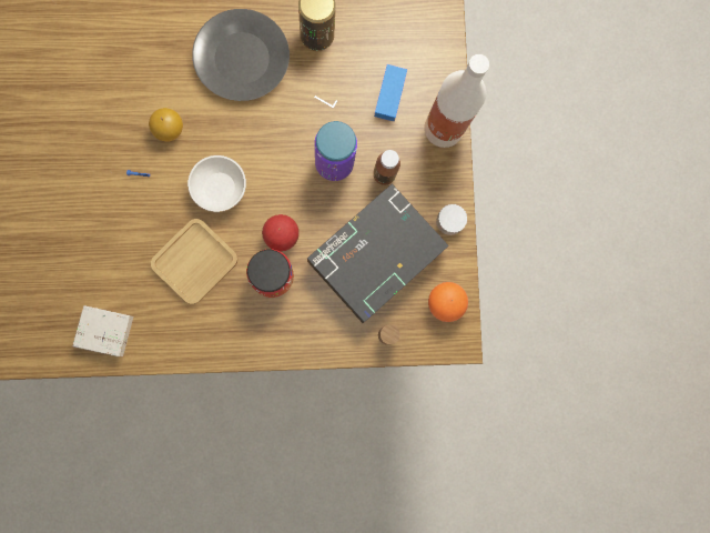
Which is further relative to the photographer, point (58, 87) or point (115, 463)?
point (115, 463)

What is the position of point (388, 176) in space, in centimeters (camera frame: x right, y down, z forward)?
(6.1, -16.2, 124.5)

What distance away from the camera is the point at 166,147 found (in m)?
1.302

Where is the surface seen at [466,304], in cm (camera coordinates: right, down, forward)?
(20.0, 6.8, 124.0)

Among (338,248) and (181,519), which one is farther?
(181,519)

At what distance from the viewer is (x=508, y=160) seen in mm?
2110

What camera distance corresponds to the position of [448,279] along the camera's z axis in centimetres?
129.7

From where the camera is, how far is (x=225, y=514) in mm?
1945

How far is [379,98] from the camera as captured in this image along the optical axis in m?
1.307

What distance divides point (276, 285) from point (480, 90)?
0.466m

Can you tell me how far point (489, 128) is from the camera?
211.9cm

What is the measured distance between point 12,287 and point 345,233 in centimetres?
60.6

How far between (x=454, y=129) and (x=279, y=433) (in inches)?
43.85

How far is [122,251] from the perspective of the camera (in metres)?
1.274

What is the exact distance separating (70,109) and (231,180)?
1.076 ft

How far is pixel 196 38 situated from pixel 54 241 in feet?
1.503

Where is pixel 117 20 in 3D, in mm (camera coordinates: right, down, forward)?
(-452, -467, 1327)

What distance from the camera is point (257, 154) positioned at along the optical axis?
4.293 feet

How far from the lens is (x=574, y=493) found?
199.8cm

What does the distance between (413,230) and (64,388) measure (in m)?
1.237
